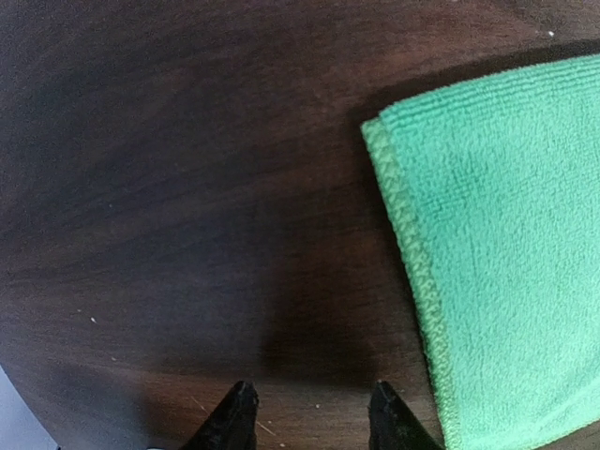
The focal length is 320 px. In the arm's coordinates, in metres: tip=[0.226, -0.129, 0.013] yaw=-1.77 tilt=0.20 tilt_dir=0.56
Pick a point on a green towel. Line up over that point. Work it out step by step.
Green towel: at (486, 163)
Where the gripper would land: (314, 383)
Gap right in the picture ~ 0.042 m
Gap up in the picture ~ 0.075 m
Picture right, in the arm's axes = (cos(yaw), sin(yaw)) = (cos(-1.77), sin(-1.77)) = (-0.198, -0.980)
Picture up, in the arm's axes = (-sin(yaw), cos(yaw)) = (0.980, -0.198)
Move = gap right * picture right + gap up * picture up = 0.042 * (-0.198, -0.980) + 0.075 * (0.980, -0.198) = (0.065, -0.056) m
New position = tip + move = (0.226, -0.129) + (0.065, -0.056) = (0.291, -0.185) m
Distance to move = sqrt(0.065**2 + (-0.056)**2) = 0.086 m
Lined up to begin with (within 0.02 m)? 0.086 >= 0.02, so no
